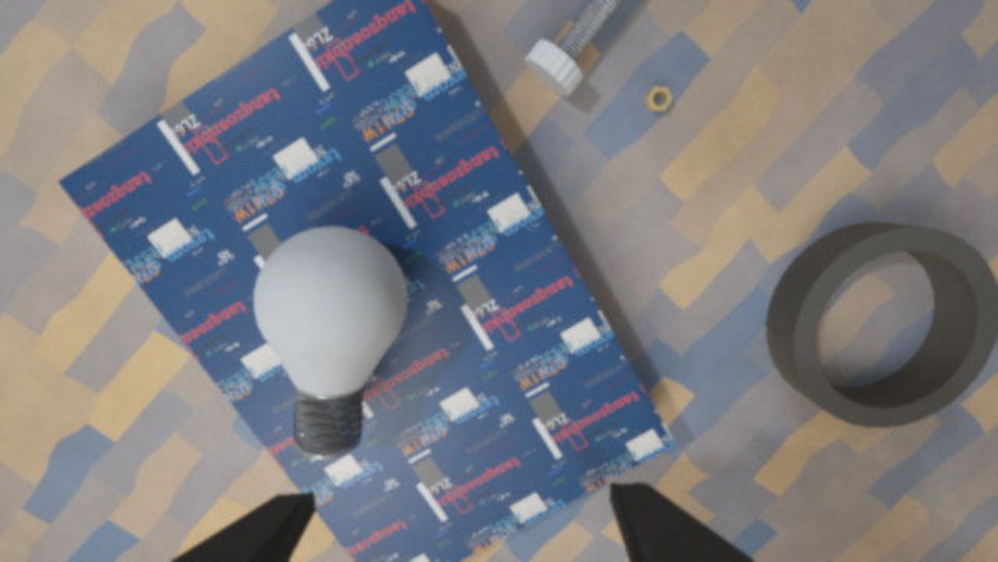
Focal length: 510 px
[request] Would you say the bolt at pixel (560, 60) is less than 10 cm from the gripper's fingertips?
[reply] no
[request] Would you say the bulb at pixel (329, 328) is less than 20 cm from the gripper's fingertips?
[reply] yes
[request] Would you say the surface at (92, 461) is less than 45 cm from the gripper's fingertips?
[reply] yes
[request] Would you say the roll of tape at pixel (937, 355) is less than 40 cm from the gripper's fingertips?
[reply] yes
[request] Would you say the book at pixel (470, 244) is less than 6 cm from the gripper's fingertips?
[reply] no
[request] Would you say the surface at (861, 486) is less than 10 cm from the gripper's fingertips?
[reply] no
